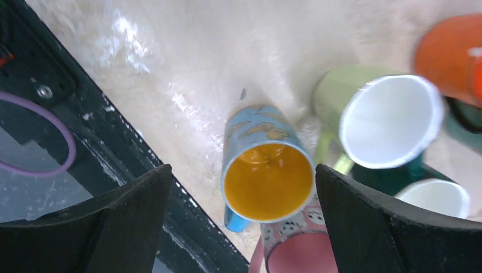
Relative to the orange cup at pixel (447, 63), which way, right or left in the camera view, is the gripper's sideways misalignment?
Answer:
left
From the camera's view, which side of the gripper, left or right, is opposite the side the orange cup is on?
Answer:
left
Sweeping right in the camera image, does the gripper travel away from or toward the pink ghost mug?
Answer:
toward
